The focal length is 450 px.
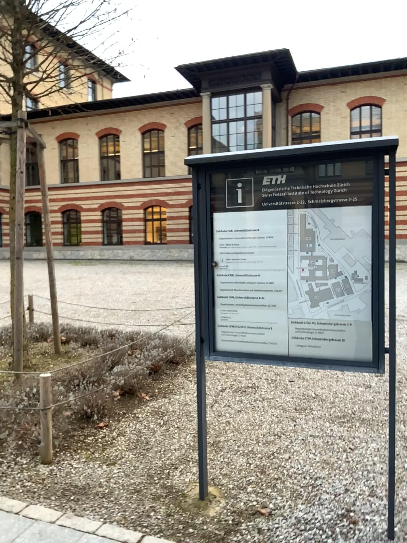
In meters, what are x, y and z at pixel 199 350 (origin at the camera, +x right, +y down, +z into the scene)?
(-0.02, 0.48, 2.58)

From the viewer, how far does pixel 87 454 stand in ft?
10.2

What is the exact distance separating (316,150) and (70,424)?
8.95ft

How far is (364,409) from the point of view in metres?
3.89

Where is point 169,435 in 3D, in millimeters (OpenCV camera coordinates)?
(-249, 1276, 3418)

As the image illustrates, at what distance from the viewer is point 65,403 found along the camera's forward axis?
140 inches

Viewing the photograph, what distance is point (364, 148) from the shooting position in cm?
218

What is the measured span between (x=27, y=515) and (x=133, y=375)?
200cm

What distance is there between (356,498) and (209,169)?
2080 mm

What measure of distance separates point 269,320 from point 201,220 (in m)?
0.68

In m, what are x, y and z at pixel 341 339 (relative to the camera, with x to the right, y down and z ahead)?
(0.73, 0.39, 2.38)

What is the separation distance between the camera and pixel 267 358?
8.07 feet

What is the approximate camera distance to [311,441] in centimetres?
331

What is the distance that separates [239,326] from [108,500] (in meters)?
1.26

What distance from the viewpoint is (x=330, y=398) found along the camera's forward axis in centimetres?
412

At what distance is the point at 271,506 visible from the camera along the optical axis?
8.40 feet

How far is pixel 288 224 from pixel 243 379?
253 centimetres

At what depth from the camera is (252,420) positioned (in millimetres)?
3635
